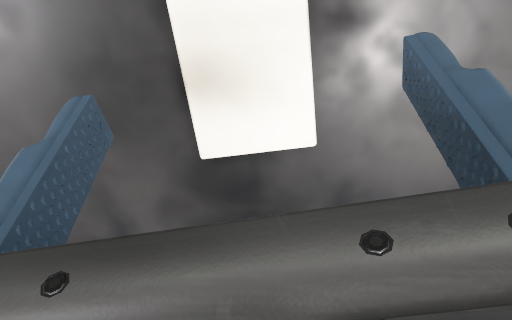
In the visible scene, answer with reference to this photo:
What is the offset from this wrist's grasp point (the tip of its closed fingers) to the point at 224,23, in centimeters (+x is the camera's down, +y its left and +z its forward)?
(-3.3, 1.0, 2.7)

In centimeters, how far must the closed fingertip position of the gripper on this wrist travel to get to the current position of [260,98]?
4.4

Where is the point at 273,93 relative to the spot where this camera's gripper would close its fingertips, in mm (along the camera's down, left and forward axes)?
(-6, -12, 43)

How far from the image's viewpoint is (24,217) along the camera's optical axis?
0.105 m

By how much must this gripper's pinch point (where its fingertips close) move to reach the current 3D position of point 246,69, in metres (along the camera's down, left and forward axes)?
(-0.016, 0.001, 0.037)

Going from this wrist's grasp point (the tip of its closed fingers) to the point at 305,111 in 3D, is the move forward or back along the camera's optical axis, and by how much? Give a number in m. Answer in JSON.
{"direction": "forward", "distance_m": 0.047}

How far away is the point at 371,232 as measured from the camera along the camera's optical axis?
61 mm

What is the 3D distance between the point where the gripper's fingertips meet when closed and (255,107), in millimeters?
46

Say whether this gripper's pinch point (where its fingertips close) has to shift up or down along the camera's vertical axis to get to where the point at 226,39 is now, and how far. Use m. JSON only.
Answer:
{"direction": "up", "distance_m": 0.028}

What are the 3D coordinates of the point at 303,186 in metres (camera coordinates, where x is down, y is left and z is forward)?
(0.014, -0.026, 0.224)

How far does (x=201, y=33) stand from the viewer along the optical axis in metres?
0.180

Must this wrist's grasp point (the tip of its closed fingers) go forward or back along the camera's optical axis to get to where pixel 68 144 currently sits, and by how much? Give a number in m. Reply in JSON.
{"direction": "back", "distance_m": 0.022}

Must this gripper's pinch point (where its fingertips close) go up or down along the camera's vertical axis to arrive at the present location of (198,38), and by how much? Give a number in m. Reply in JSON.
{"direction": "up", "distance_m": 0.028}

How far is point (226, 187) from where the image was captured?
22.3cm

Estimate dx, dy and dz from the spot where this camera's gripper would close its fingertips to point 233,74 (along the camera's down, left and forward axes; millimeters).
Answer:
(-14, 7, 38)

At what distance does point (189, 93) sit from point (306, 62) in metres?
0.056

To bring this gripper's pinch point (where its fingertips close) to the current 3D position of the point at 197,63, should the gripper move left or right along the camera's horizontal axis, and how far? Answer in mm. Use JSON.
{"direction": "left", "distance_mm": 23}

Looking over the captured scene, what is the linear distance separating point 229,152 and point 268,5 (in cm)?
7.3

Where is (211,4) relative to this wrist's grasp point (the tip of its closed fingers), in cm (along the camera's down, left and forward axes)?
(-4.0, 1.5, 2.3)

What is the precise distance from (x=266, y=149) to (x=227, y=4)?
71mm
